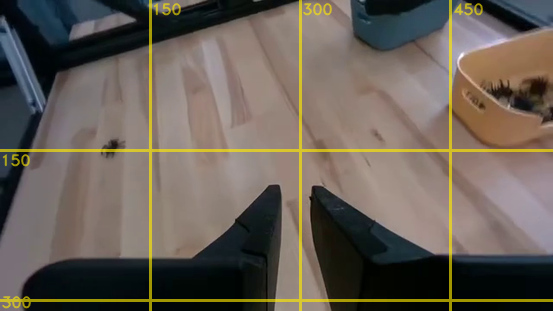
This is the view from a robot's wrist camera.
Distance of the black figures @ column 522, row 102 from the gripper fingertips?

352 mm

